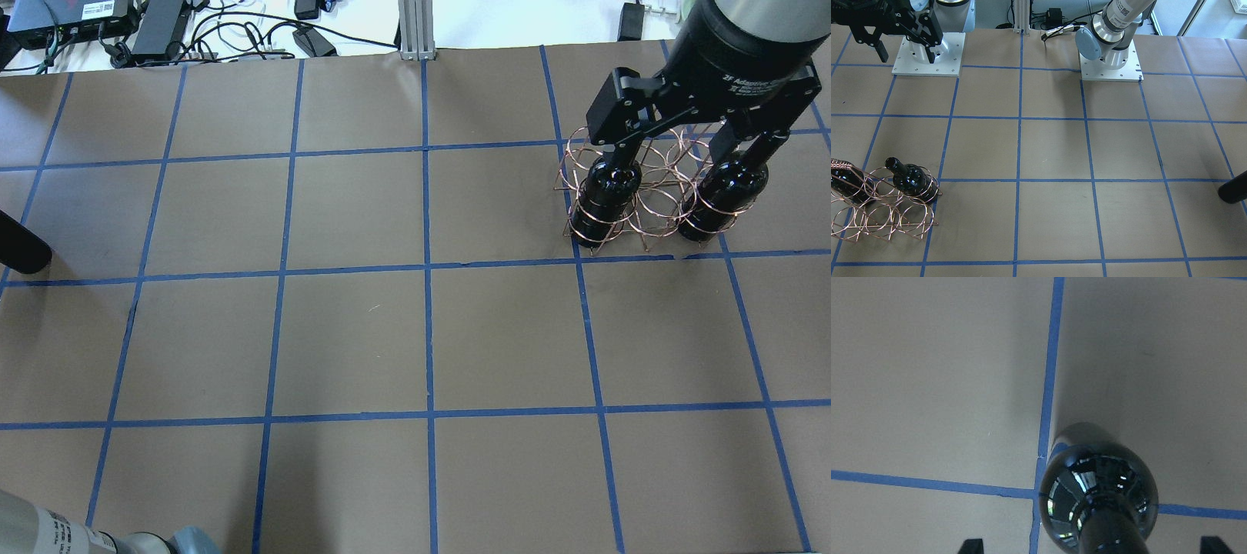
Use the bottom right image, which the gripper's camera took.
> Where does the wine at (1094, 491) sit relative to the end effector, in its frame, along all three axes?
0.005 m right / 0.016 m up / 0.032 m forward
